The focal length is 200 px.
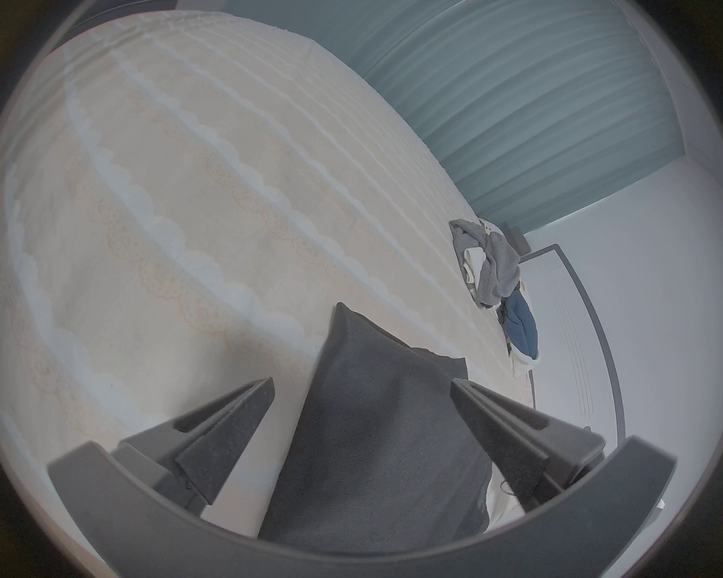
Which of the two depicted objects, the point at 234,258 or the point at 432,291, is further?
the point at 432,291

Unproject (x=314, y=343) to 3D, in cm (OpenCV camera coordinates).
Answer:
(-2.8, 3.4, 11.8)

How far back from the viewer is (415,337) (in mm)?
191

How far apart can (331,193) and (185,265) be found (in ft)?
0.468

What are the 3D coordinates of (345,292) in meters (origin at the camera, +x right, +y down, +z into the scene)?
(-0.012, 0.003, 0.149)

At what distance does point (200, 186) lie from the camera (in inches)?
3.71

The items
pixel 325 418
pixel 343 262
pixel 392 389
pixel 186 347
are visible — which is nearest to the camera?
pixel 186 347

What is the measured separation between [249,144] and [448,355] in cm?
30.9

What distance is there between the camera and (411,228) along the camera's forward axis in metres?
0.274

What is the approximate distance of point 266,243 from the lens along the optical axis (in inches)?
4.62

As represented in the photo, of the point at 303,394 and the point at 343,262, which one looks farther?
the point at 343,262

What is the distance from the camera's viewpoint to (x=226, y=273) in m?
0.095

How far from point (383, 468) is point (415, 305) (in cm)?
15.6

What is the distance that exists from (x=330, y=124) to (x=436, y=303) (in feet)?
0.974

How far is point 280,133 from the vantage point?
157 mm

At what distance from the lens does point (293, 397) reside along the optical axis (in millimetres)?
97

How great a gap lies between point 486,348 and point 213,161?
0.497m

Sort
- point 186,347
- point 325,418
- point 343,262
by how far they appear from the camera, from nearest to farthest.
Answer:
point 186,347, point 325,418, point 343,262

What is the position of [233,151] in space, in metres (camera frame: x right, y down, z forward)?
(-0.099, -0.108, 0.116)

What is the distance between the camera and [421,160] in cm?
57.3

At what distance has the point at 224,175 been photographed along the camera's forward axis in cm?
10.8

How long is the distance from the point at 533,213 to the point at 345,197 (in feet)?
5.925

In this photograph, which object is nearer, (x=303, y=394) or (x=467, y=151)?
(x=303, y=394)
